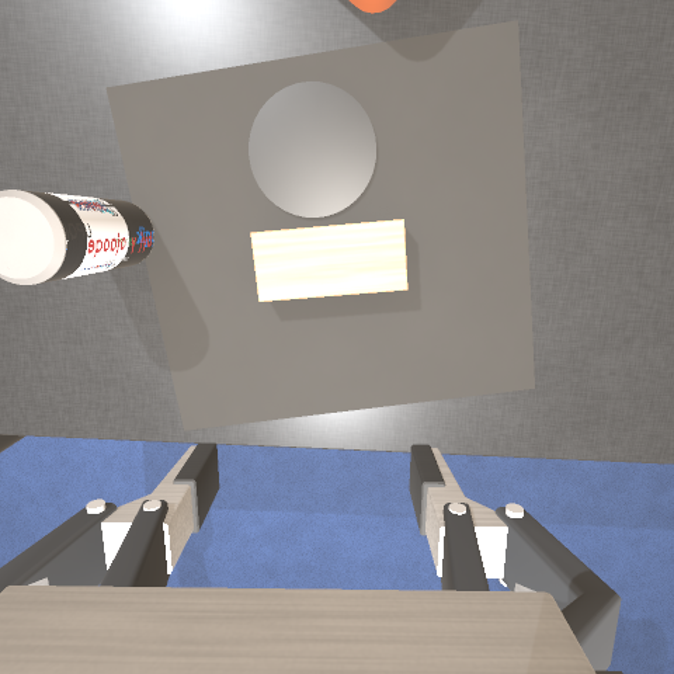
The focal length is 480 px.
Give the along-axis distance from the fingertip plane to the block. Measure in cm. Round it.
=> about 21 centimeters
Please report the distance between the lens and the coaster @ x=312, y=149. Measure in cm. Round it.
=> about 37 centimeters
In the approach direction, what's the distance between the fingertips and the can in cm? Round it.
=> about 12 centimeters
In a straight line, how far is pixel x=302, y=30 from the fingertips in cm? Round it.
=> about 34 centimeters
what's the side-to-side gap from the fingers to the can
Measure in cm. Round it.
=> 15 centimeters left
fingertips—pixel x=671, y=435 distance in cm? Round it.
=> about 40 centimeters
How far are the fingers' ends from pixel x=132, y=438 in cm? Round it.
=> about 33 centimeters
